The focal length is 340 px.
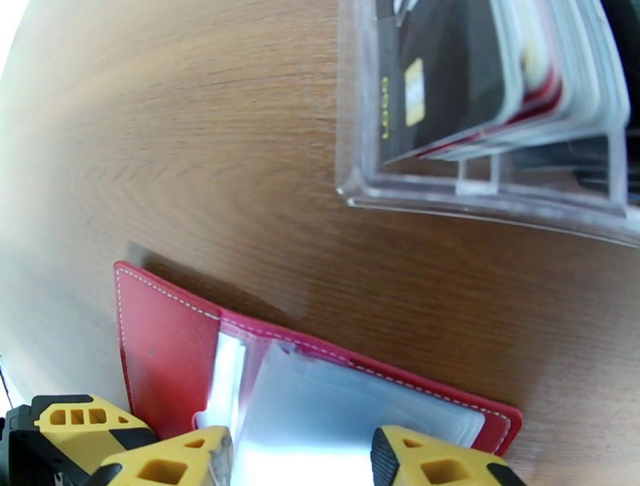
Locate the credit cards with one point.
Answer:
(447, 88)

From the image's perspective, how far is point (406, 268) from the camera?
8.7cm

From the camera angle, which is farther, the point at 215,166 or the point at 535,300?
the point at 215,166

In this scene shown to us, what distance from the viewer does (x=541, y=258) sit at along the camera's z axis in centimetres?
7.2

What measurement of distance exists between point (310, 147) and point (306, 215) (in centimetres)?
2.0

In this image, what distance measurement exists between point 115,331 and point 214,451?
10.6 cm

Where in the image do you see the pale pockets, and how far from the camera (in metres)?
(344, 408), 0.094 metres

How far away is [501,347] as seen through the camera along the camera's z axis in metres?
0.08

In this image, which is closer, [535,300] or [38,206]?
[535,300]

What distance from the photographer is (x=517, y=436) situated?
3.17 inches

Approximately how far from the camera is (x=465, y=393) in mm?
84

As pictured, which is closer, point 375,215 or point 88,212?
point 375,215

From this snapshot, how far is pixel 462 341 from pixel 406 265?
2.6cm

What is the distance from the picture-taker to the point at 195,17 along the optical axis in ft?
0.32

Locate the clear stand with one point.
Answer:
[480,192]

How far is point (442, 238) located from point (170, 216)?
0.304ft

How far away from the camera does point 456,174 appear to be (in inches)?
3.04

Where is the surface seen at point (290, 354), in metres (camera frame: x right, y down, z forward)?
(-0.007, 0.026, 0.096)

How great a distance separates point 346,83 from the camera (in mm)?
84

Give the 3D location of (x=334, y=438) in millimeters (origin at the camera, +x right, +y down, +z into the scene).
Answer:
(6, 55, 96)
